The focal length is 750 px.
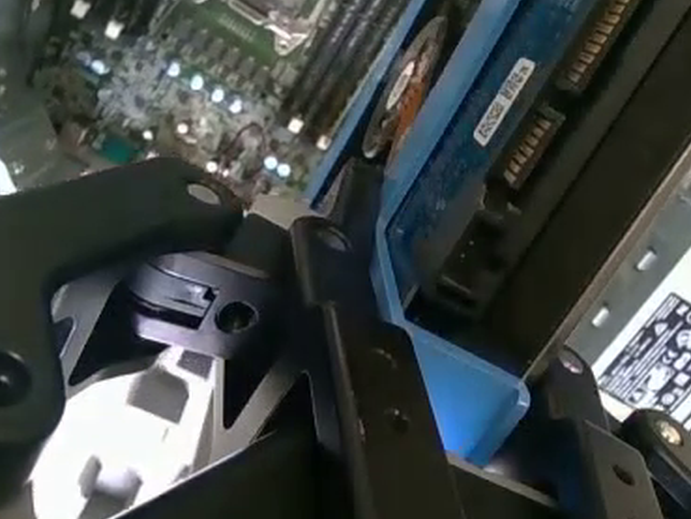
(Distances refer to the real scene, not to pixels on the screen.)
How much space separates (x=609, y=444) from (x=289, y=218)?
0.06 m

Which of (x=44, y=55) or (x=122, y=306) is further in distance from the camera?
(x=44, y=55)

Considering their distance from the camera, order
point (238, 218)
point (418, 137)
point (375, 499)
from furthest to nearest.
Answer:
point (418, 137) > point (238, 218) > point (375, 499)

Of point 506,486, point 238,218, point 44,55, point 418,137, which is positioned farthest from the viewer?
point 44,55

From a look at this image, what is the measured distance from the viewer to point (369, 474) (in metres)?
0.07

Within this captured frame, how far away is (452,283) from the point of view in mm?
119

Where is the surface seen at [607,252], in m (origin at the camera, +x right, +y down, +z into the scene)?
(0.041, -0.001, 0.112)

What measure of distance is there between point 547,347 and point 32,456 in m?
0.08

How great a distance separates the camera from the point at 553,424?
0.11 meters

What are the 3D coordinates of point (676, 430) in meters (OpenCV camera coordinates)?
(0.054, 0.028, 0.118)

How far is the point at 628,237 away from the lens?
4.42 inches

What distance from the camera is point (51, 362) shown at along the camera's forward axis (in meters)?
0.07

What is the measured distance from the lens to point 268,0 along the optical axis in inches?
17.70

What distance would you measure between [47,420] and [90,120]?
443mm

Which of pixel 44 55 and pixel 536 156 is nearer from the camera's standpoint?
pixel 536 156

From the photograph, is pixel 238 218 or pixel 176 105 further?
pixel 176 105

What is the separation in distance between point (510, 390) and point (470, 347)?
0.01 meters

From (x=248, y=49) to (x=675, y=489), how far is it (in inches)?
15.94

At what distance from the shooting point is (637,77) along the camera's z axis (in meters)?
0.11

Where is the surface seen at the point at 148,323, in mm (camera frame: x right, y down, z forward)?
(-28, 9, 107)

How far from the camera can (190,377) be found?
0.56 m

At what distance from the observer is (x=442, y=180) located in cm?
13.4

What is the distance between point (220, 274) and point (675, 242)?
0.32 metres
